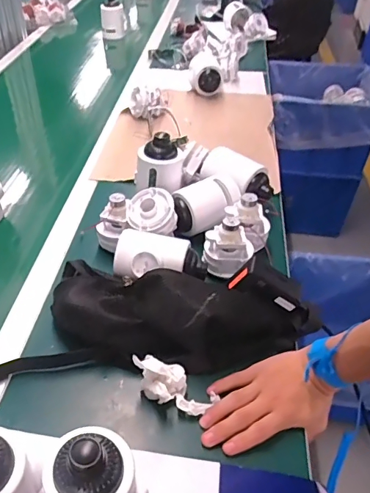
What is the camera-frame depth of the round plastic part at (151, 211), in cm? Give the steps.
Edges: (126, 214), (177, 215)
Actual size parallel to the image plane ≈ 7.7 cm
Size in the image = √((177 - 126)² + (215 - 214)²) = 51 px
Focal length ≈ 440 px
Depth = focal length × actual size / size in the image = 440 × 7.7 / 51 = 66.4 cm
